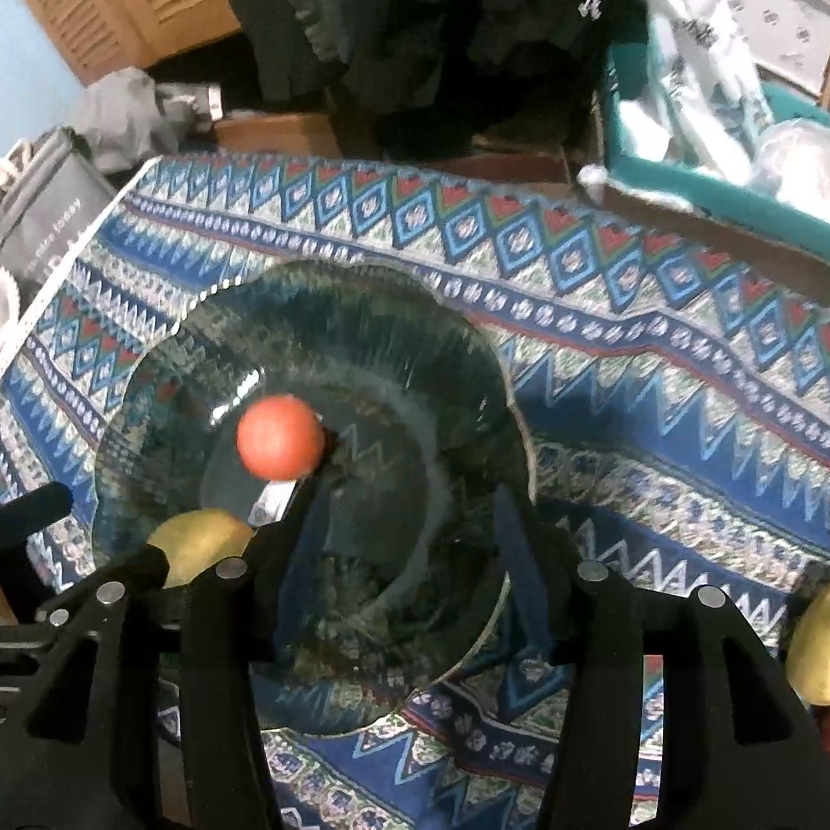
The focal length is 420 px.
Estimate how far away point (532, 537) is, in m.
0.087
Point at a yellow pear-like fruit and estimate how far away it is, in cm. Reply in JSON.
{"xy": [195, 539], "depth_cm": 16.8}
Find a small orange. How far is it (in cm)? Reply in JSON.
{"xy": [278, 434], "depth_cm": 19.9}
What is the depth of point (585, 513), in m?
0.161
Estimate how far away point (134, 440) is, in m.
0.227
